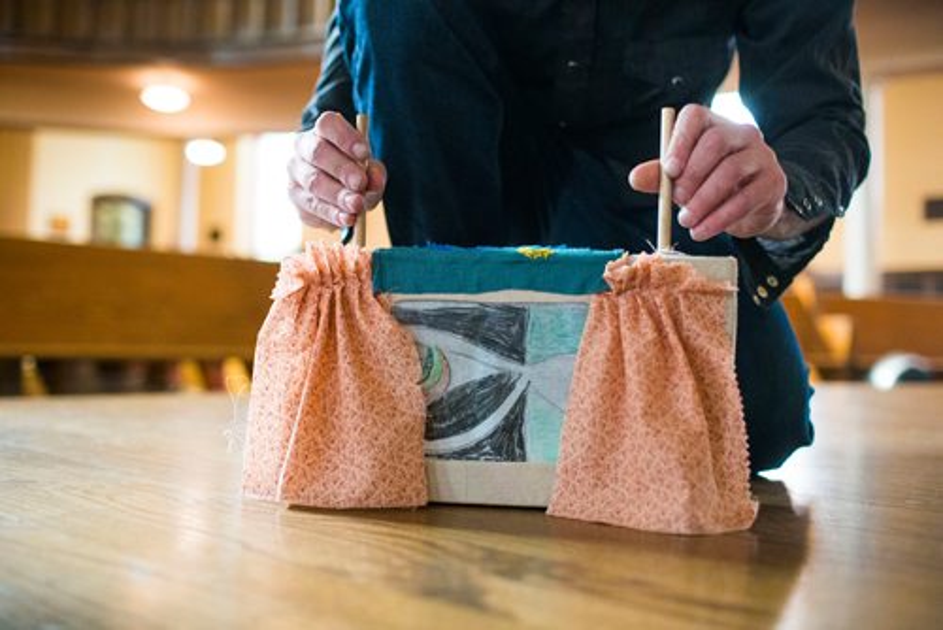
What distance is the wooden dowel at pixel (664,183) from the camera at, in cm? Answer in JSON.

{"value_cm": 112.7}

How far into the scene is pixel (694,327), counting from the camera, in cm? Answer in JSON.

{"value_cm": 111.1}

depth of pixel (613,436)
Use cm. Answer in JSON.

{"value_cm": 112.1}

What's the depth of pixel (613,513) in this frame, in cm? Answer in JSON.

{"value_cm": 111.7}

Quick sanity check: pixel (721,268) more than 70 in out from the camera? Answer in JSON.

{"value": false}

